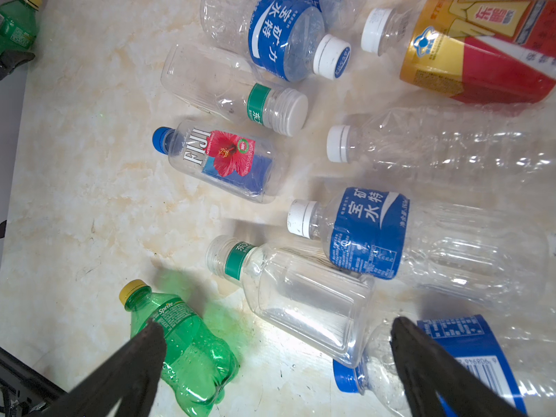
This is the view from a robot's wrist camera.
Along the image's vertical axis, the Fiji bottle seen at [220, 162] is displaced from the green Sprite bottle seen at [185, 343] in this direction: up.
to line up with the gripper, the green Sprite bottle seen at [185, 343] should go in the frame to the right.
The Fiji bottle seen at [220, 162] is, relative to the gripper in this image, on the left.
